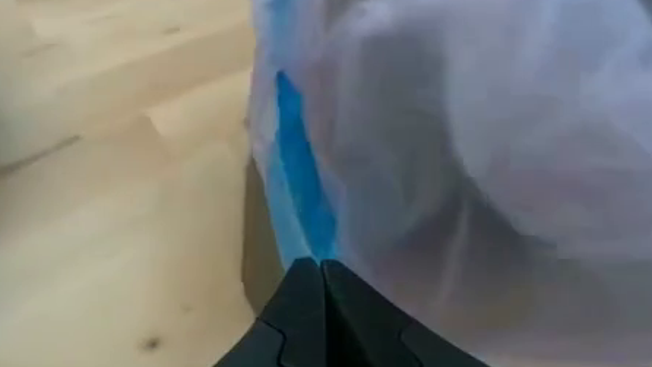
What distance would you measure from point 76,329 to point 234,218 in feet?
0.382

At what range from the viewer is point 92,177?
0.291m

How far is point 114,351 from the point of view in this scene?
0.252 meters

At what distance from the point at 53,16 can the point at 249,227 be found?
21.5 centimetres

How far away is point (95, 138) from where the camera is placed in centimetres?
30.4

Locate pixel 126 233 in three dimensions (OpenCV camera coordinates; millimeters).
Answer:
(-124, 31, 283)

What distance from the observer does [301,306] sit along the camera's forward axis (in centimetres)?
7.8

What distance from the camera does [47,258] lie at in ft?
0.853

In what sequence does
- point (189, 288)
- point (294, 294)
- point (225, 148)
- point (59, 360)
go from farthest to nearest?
point (225, 148)
point (189, 288)
point (59, 360)
point (294, 294)

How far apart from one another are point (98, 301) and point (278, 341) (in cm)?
23.6

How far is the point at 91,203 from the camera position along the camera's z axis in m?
0.283

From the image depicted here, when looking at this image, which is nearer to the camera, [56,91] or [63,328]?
[63,328]

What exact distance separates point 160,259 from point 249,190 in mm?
77

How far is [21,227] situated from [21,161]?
4.5 centimetres

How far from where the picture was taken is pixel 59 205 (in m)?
0.276

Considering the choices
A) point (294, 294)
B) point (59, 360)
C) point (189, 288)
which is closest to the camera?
point (294, 294)

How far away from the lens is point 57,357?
0.240 metres

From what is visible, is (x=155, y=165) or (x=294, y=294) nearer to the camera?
(x=294, y=294)

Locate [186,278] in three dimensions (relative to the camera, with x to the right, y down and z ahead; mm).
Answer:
(-86, 59, 284)

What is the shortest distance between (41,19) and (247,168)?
0.614 ft

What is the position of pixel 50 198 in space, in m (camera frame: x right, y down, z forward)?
(-0.170, 0.009, 0.276)

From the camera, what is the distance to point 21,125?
0.948 feet

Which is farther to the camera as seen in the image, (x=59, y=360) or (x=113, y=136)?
(x=113, y=136)
